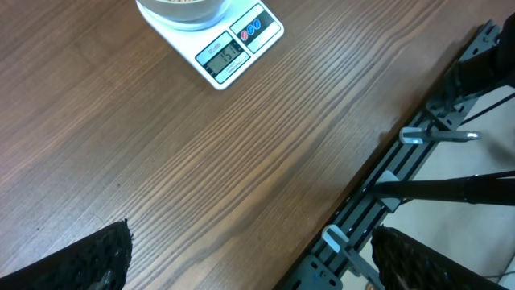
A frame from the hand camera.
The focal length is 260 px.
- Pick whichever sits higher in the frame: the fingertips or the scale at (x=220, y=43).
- The scale at (x=220, y=43).
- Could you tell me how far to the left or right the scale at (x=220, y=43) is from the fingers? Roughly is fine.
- 6 centimetres left.
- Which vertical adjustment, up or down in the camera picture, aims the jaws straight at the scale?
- Up.
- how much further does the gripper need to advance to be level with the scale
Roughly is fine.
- Approx. 35 centimetres.
